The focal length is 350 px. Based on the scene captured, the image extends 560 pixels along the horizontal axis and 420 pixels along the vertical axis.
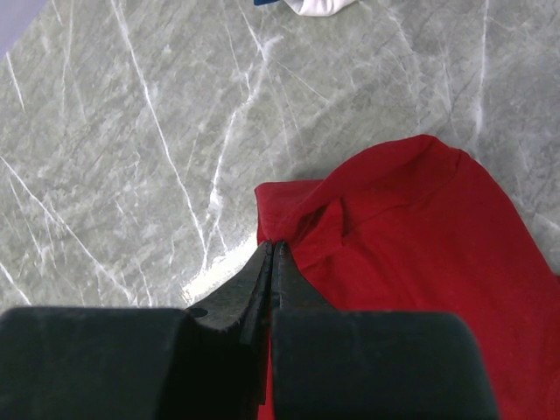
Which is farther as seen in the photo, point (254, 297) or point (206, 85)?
point (206, 85)

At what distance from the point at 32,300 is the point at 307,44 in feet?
1.32

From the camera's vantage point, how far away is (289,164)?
0.29 m

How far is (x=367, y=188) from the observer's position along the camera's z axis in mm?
258

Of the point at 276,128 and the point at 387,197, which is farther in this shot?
the point at 276,128

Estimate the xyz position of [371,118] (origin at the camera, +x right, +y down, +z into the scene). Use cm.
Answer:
(6.7, -7.1, 27.1)

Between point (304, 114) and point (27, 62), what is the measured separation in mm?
307

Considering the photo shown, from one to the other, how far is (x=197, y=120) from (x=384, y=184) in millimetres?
175

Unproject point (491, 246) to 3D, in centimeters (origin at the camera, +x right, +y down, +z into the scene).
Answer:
(14.3, 2.7, 23.8)

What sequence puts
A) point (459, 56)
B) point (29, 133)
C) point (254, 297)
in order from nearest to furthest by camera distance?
point (254, 297) → point (459, 56) → point (29, 133)

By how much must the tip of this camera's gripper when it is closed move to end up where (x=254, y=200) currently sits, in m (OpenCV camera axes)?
(-0.023, -0.025, 0.154)

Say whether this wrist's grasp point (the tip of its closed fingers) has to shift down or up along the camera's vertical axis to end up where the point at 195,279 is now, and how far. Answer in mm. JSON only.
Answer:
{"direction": "down", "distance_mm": 49}

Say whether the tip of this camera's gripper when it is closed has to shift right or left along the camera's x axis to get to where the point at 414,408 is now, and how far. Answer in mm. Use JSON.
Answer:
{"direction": "right", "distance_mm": 16}

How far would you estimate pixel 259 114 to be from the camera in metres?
0.29

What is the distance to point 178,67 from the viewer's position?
312 mm

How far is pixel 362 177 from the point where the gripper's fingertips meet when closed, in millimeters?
122

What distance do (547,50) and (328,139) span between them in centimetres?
16.2

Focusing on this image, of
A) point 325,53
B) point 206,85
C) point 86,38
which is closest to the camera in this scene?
point 325,53

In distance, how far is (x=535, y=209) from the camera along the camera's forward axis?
9.63 inches

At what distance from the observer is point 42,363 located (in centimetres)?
3.1

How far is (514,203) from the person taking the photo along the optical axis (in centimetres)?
24.8

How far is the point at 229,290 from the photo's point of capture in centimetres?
9.3

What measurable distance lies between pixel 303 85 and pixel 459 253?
0.18 metres

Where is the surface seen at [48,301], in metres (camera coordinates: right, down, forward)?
(-0.265, 0.104, 0.379)

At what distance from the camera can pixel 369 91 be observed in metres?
0.27

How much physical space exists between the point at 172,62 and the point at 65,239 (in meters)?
0.22

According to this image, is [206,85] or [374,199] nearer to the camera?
[374,199]
